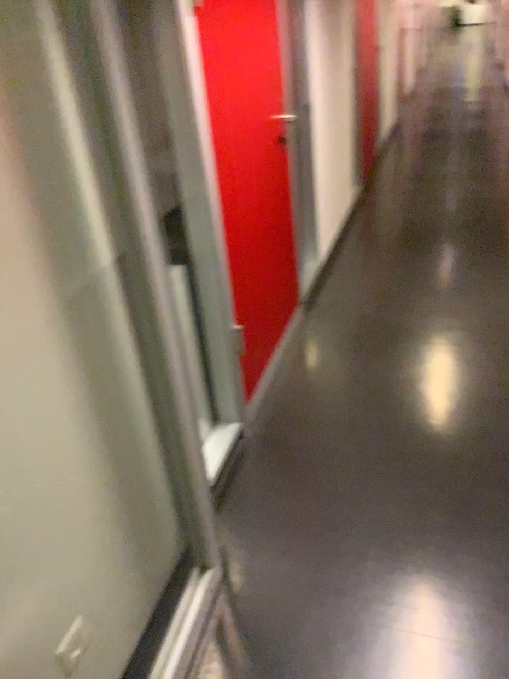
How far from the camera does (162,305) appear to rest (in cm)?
127

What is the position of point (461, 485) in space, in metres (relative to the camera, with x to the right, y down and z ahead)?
(0.71, 0.52, 1.95)

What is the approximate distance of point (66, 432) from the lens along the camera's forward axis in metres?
1.13

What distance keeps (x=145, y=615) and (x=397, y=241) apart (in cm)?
309

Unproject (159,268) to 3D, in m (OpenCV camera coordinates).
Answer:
(-0.20, -0.14, 1.23)

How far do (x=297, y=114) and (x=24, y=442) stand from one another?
6.55ft

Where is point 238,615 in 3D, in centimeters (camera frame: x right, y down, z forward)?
(-4, 80, 161)

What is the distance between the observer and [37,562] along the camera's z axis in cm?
107

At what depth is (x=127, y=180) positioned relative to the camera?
1.15 meters

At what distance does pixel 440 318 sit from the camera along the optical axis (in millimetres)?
2959

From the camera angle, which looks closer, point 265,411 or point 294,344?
point 265,411

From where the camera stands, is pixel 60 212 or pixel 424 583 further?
pixel 424 583

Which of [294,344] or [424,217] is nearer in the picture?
[294,344]

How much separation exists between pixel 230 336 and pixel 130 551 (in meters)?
0.86

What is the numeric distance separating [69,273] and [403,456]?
1.47 metres

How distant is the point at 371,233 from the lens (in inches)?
163

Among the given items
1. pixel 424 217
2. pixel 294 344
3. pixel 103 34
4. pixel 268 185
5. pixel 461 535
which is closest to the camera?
pixel 103 34

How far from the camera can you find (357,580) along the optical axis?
167 centimetres

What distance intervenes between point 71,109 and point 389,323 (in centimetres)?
219

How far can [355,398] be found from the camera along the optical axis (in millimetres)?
2443

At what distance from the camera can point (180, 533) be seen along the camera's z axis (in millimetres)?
1676

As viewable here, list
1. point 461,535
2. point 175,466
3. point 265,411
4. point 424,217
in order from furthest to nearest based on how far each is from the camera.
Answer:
point 424,217, point 265,411, point 461,535, point 175,466

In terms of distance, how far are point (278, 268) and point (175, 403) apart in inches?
44.5
